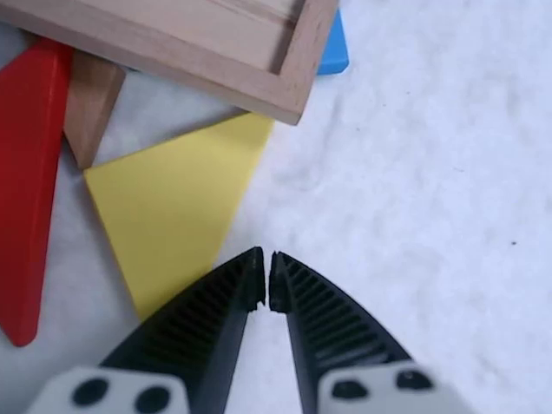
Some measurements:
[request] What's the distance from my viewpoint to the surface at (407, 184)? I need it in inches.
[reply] 5.6 in
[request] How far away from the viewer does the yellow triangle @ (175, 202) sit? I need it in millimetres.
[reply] 126 mm
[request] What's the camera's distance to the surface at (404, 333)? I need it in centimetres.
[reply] 13.8 cm
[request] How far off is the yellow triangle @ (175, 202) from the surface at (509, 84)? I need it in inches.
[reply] 5.2 in
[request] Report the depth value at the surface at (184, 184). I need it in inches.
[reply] 5.0 in
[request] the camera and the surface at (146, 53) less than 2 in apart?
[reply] no
